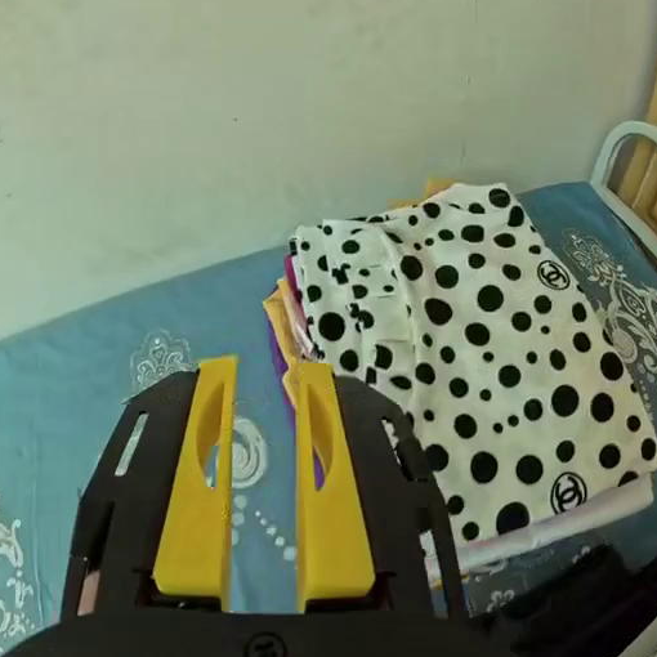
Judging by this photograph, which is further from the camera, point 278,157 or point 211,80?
point 278,157

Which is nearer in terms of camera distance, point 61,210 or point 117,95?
point 117,95

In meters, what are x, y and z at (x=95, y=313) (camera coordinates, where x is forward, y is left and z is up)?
(0.597, 0.443, 0.039)

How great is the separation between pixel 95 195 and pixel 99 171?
42 mm

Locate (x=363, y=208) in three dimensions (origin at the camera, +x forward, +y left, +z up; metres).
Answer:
(0.659, -0.070, 0.224)

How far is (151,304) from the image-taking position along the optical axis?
0.599 m

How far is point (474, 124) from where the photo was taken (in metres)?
0.574

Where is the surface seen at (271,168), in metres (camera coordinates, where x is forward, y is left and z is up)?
(0.552, 0.085, 0.261)

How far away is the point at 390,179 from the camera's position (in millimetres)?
629

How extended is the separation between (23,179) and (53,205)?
6.7 centimetres

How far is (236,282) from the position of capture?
0.617 meters

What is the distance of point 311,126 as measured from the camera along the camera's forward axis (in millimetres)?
516

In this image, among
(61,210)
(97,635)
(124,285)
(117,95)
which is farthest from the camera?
(124,285)

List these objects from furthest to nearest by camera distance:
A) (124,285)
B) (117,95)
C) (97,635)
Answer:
(124,285), (117,95), (97,635)

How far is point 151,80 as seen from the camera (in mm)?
386

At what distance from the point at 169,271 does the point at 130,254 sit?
82 mm

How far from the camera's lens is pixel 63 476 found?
0.408 meters

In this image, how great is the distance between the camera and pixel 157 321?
574 millimetres

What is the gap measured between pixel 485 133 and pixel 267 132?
0.393 m

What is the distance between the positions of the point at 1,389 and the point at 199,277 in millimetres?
460

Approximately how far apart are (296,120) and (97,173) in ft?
1.032

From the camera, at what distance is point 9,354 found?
0.548 meters
